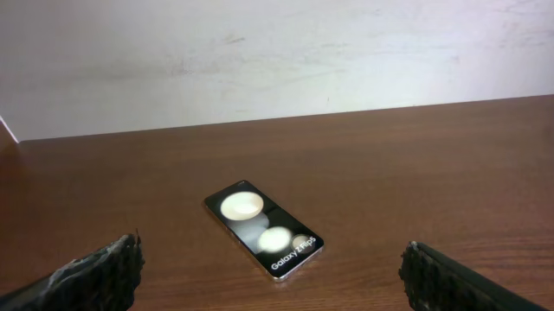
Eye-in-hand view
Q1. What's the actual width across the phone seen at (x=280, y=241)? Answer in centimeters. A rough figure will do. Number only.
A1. 7

